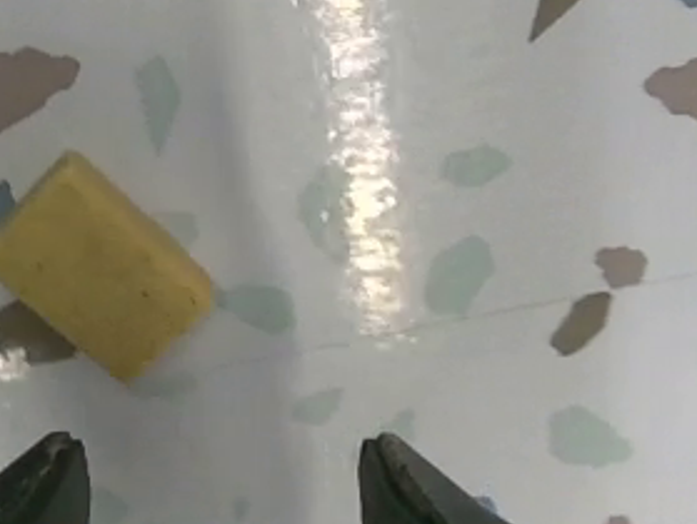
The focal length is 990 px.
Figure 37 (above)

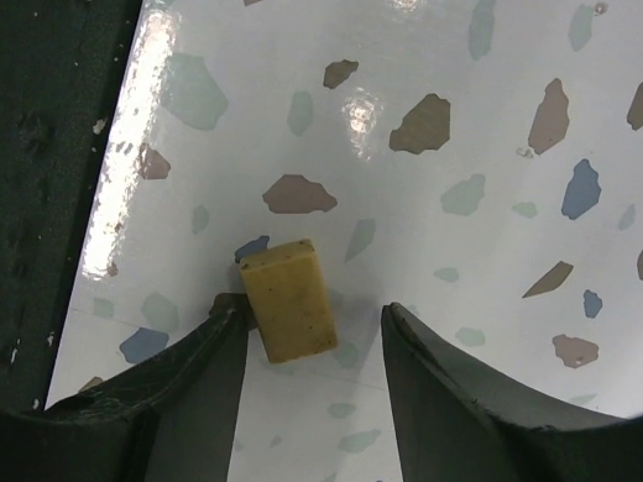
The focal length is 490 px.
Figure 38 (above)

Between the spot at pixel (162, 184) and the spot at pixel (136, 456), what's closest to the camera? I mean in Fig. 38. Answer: Out of the spot at pixel (162, 184) and the spot at pixel (136, 456), closest to the camera is the spot at pixel (136, 456).
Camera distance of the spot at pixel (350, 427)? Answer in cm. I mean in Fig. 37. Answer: Seen from the camera, the spot at pixel (350, 427) lies at a depth of 18.5 centimetres.
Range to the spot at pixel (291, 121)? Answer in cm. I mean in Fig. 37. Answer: Along the camera's viewing axis, the spot at pixel (291, 121) is 16.2 centimetres out.
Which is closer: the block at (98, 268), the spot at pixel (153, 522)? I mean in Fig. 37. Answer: When the block at (98, 268) and the spot at pixel (153, 522) are compared by distance to the camera, the closer is the block at (98, 268).
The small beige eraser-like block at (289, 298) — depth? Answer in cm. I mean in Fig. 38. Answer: From the lens, the small beige eraser-like block at (289, 298) is about 13.7 centimetres away.
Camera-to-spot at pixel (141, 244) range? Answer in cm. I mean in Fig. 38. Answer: The spot at pixel (141, 244) appears at a camera distance of 14.0 centimetres.
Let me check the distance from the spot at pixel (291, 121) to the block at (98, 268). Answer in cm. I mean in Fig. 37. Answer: A string stretched from the spot at pixel (291, 121) to the block at (98, 268) would measure 4.0 centimetres.
